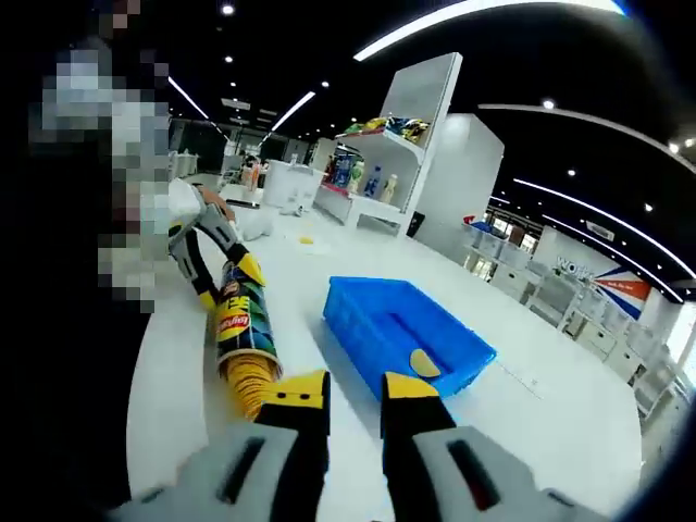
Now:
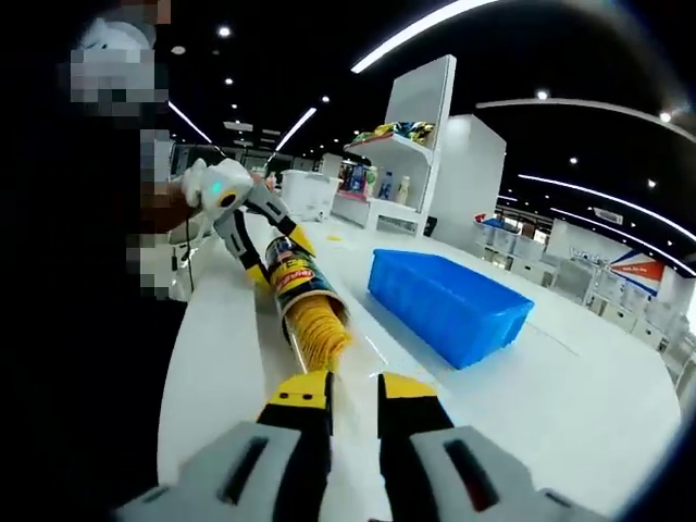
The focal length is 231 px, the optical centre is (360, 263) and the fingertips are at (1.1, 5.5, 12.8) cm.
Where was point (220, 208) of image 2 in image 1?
[168, 236]
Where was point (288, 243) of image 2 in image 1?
[237, 271]
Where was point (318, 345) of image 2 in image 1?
[243, 405]
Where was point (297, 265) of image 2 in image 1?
[237, 307]
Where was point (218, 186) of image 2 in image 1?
[165, 216]
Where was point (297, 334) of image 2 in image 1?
[229, 386]
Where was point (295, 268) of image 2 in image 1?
[234, 310]
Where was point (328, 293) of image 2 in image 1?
[258, 351]
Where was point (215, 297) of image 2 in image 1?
[171, 319]
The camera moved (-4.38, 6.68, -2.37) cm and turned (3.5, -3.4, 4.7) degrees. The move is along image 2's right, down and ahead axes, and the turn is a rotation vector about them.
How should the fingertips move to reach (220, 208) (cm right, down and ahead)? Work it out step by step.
Same point in image 1: (168, 236)
Lens distortion: too large to triangulate
Depth by eye ≈ 23.3 cm
Right of the camera ≈ -16.7 cm
Down from the camera ≈ -6.5 cm
From the fingertips = (right, down, depth) − fingertips = (-16.7, -6.5, 23.3) − (1.1, 5.5, 12.8) = (-17.8, -12.0, 10.5) cm
Between the fingers? no
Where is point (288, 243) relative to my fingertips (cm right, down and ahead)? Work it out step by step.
Same point in image 1: (237, 271)
Lens distortion: small
Without the rotation = (237, 271) rotated by (-3.5, 3.4, -4.7) degrees = (255, 294)
Parallax in y = 294 − 243 = 51 px
Pixels from centre = 294 − 263 = 31 px
Depth = (focal length × move down − pixels from centre × move ahead) / parallax = (231 × 6.68 − 31 × (-2.37)) / 51 = (1543.08 − (-73.47)) / 51 = 1616.55 / 51 = 31.7 cm
Right of the camera ≈ -10.2 cm
Down from the camera ≈ -2.8 cm
From the fingertips = (right, down, depth) − fingertips = (-10.2, -2.8, 31.7) − (1.1, 5.5, 12.8) = (-11.3, -8.3, 18.9) cm
Between the fingers? no
